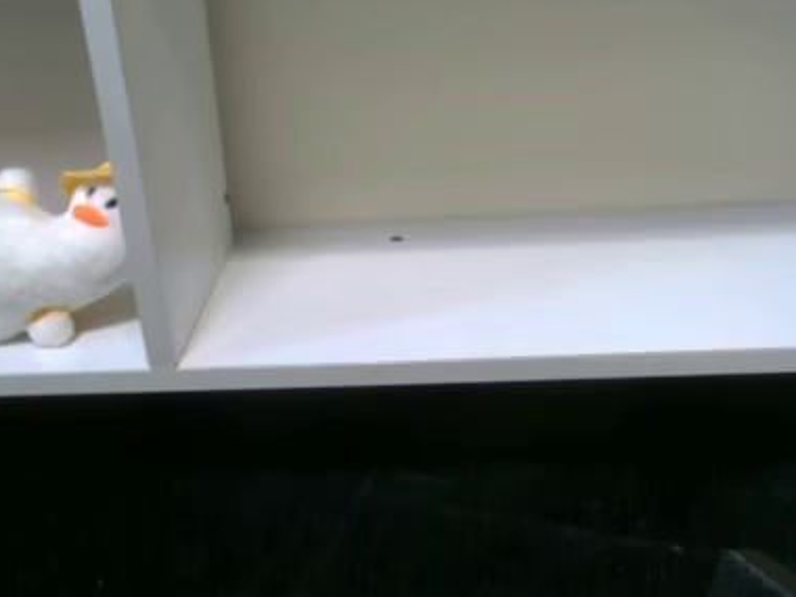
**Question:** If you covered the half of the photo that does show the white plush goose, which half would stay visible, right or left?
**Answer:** right

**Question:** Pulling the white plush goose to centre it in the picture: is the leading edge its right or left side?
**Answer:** right

